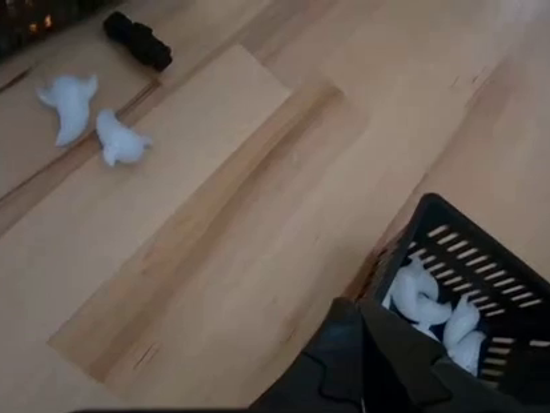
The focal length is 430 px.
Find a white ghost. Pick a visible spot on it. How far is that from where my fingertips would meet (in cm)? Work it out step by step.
Where the fingertips would meet: pixel (365, 319), depth ≈ 11.0 cm
White ghost: pixel (69, 93), depth ≈ 19.4 cm
Forward = object depth - fingertip depth = 19.4 - 11.0 = 8.4 cm
Right of the fingertips ≈ -12.6 cm
Down from the fingertips ≈ -8.7 cm
Total distance = sqrt(forward^2 + right^2 + down^2) = sqrt(8.4^2 + (-12.6)^2 + (-8.7)^2) = 17.5 cm
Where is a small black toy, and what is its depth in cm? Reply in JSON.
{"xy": [128, 32], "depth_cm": 20.8}
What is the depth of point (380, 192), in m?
0.26
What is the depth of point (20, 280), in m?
0.18
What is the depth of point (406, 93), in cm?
28.3
